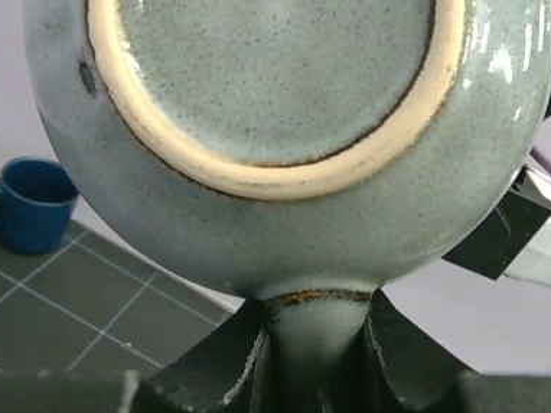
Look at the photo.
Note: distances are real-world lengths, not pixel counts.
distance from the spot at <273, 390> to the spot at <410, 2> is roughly 7.7 cm
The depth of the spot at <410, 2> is 8.3 cm.
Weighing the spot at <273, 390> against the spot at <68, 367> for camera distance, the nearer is the spot at <273, 390>.
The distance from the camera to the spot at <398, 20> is 8.4 cm.
